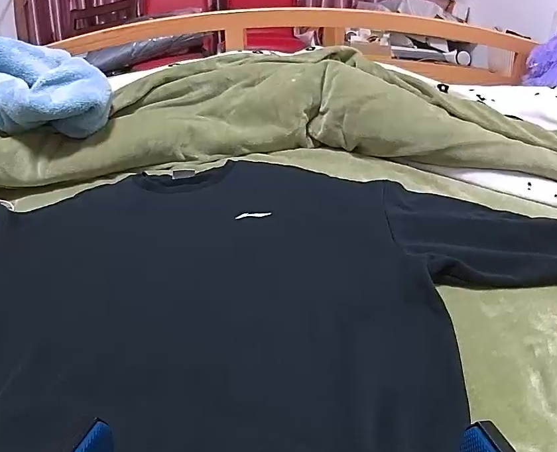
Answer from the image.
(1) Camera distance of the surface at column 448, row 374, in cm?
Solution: about 29.6 centimeters
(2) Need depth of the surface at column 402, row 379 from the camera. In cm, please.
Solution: about 30.0 centimeters
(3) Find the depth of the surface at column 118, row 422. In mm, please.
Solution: about 275 millimeters
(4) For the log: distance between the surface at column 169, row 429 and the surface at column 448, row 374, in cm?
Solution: about 22.7 centimeters
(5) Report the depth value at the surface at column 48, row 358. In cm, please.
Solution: about 33.2 centimeters
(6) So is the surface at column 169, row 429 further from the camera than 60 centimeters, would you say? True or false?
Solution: false
